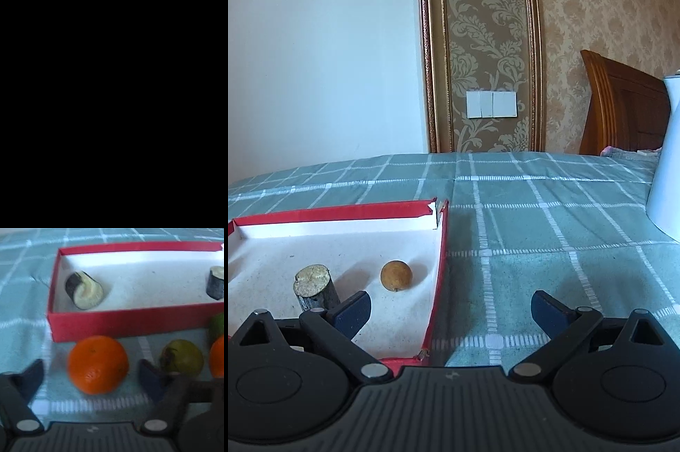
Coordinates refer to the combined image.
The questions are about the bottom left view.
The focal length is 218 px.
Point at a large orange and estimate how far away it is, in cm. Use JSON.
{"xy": [98, 364], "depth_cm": 13.8}
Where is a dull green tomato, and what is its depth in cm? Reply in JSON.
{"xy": [181, 357], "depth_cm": 14.2}
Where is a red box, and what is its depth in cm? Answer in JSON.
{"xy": [168, 317], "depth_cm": 19.0}
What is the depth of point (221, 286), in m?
0.23
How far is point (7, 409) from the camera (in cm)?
6.8
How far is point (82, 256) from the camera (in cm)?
34.0
